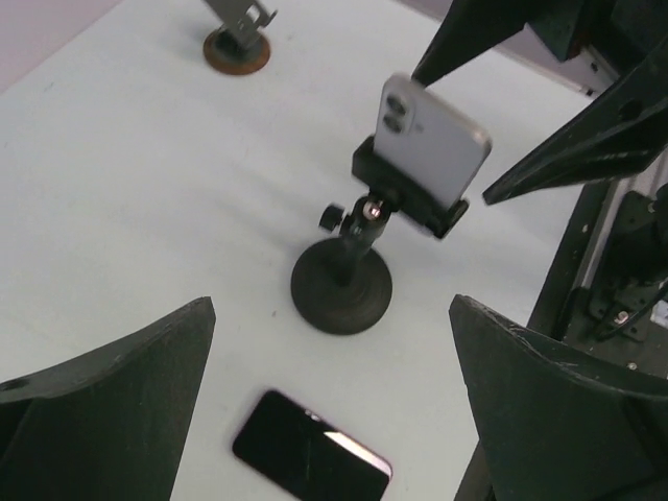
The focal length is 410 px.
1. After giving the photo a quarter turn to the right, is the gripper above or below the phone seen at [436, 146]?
Above
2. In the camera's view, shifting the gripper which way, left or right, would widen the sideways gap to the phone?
Left
